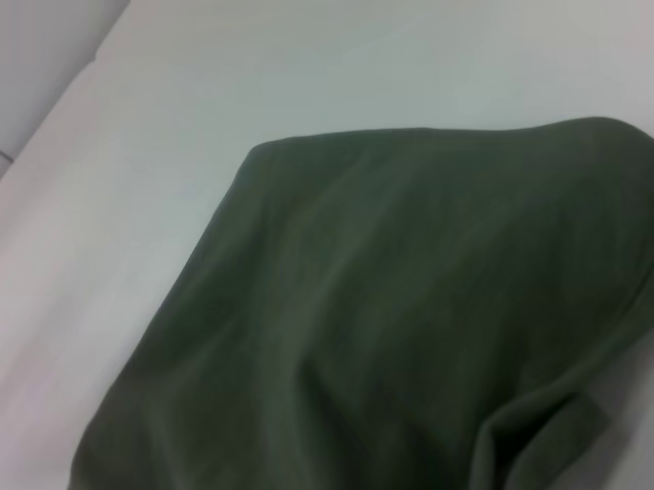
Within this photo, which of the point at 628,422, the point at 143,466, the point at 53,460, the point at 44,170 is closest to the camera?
the point at 628,422

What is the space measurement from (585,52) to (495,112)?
5.1 centimetres

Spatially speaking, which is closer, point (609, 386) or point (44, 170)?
point (609, 386)

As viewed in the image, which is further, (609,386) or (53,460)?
(53,460)

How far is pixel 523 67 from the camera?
13.02 inches

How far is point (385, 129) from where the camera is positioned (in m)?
0.355

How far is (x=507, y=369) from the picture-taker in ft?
0.753

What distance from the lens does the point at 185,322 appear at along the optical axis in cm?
35.9

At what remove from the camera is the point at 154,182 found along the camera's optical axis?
51.2 centimetres

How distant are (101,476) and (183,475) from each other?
6.6cm

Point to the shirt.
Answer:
(388, 328)

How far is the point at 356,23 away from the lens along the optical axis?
45.7 centimetres

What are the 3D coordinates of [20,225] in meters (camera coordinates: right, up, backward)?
(-0.316, 0.023, -0.634)

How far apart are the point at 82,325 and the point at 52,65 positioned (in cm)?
47.6

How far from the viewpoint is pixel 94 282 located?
479mm

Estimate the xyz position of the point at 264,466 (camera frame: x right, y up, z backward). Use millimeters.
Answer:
(-30, -96, -273)

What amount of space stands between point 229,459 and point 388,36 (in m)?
0.290

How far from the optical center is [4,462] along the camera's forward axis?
0.421m
